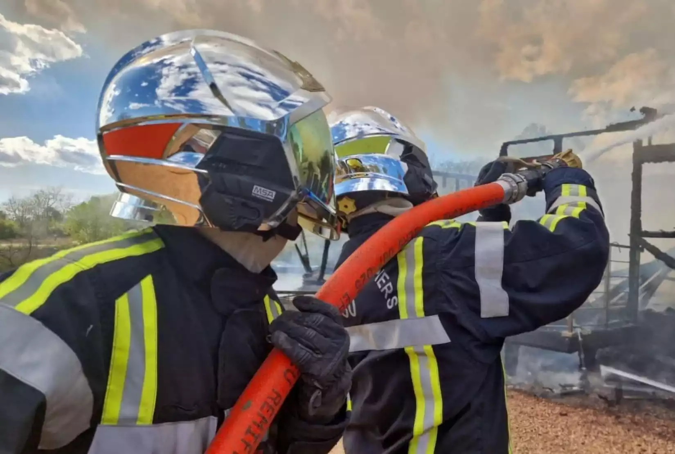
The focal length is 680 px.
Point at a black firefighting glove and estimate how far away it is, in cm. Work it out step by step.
Pixel: (315, 357)
Opposite edges: (304, 297), (327, 422)
Size in the image = √((327 − 304)² + (422 − 297)²) = 127 px
Real size ≈ 15.2 cm
Distance = focal length × real size / size in the image = 680 × 15.2 / 127 = 81.4 cm
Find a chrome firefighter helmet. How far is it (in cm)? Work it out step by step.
Pixel: (218, 137)
Opposite edges: (102, 89), (333, 188)
Size in the image = √((333 − 102)² + (188 − 89)²) = 251 px
Real size ≈ 30.6 cm
Distance = focal length × real size / size in the image = 680 × 30.6 / 251 = 82.9 cm
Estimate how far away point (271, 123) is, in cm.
84.1
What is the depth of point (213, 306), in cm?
78.8
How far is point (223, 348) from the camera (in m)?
0.783
